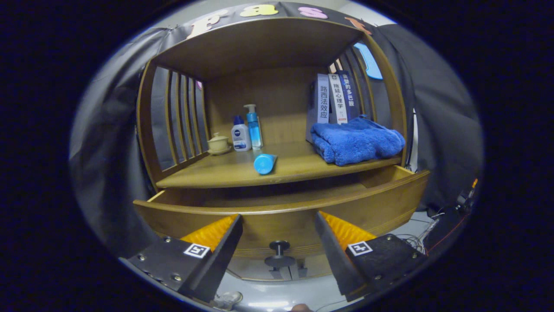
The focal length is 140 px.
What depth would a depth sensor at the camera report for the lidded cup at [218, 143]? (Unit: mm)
458 millimeters
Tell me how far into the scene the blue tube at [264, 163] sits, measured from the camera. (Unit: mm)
226 millimeters
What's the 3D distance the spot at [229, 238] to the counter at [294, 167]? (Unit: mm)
183 millimeters
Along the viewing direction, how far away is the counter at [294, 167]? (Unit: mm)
253 millimeters
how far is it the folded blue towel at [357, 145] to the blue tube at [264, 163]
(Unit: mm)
157 millimeters
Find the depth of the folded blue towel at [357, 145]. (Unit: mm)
210 millimeters
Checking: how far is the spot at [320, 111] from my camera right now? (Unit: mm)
370 millimeters
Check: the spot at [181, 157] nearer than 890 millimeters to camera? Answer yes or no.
Yes
